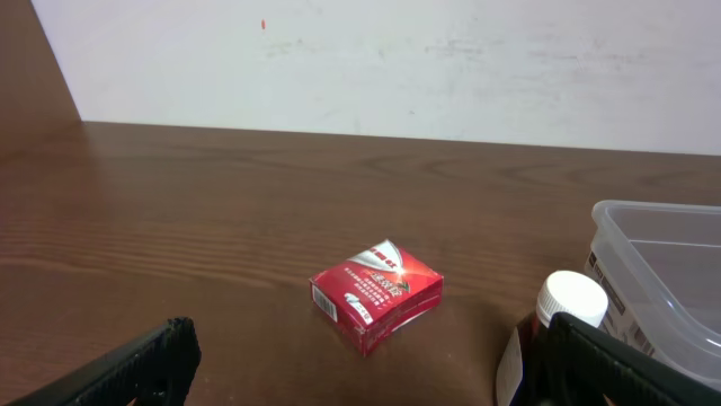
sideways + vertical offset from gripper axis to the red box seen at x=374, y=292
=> 0.009 m right, 0.111 m down
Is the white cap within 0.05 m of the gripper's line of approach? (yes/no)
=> no
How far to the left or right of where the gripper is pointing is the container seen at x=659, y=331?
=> 0.178 m right
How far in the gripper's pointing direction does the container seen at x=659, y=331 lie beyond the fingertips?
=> 0.091 m
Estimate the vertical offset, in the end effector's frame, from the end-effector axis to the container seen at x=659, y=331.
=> 0.091 m down
